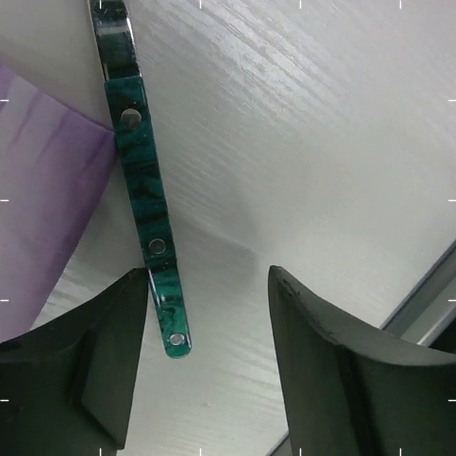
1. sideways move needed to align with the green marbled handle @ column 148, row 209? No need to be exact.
left: 2 cm
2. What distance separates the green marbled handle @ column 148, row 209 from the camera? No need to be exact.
around 13 cm
